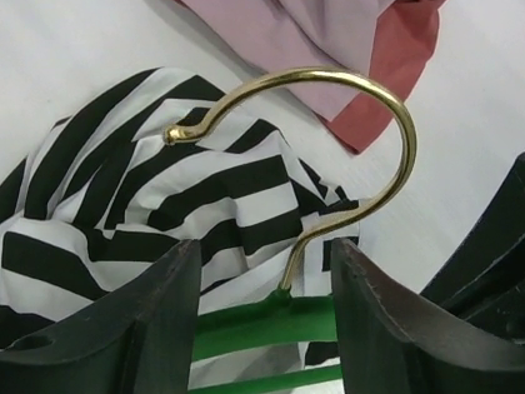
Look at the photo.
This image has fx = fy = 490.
What's the remaining forward stroke to the striped fabric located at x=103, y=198? No need to be exact. approximately 107 millimeters
hmm, the striped fabric... left of my hand or right? left
